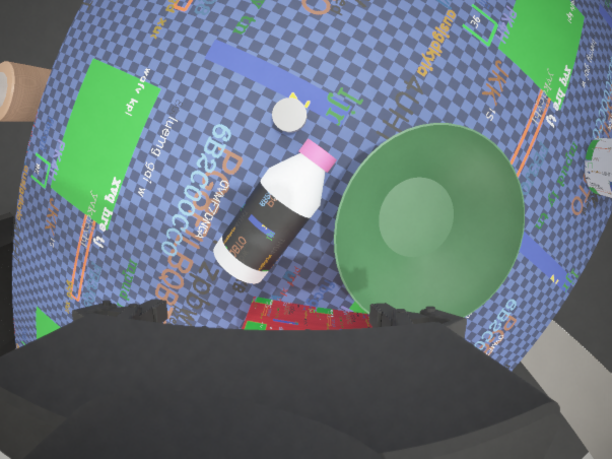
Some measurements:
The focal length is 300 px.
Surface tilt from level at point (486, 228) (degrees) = 50
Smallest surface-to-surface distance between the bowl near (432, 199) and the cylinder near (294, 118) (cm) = 7
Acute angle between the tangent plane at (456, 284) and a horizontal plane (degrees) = 51
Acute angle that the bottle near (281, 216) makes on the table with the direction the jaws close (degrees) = 54
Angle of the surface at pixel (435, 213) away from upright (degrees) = 90
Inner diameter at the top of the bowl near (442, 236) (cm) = 17
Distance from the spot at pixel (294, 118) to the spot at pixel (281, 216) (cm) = 9
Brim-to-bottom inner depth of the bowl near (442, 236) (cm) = 6
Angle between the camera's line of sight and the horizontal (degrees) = 74
